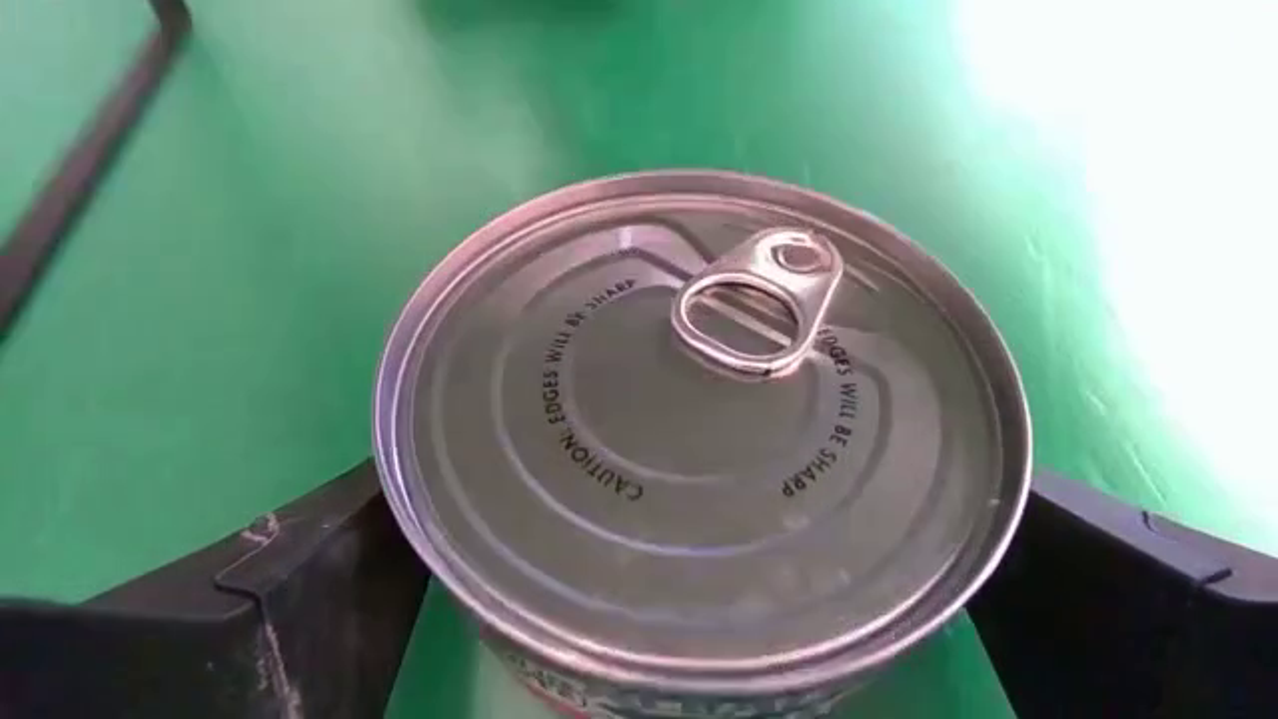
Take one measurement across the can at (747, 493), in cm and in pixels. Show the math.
True span ≈ 7.8 cm
Edges: (527, 205), (880, 666)
Span in pixels = √((880 − 527)² + (666 − 205)²) = 581 px
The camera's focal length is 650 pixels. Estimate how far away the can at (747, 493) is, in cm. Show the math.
Distance = focal length × true span / span in pixels = 650 × 7.8 / 581 = 8.7 cm
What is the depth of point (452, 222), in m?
0.146
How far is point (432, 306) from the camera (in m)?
0.092
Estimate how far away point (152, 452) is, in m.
0.115
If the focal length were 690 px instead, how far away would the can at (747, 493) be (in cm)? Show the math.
Distance = focal length × true span / span in pixels = 690 × 7.8 / 581 = 9.3 cm
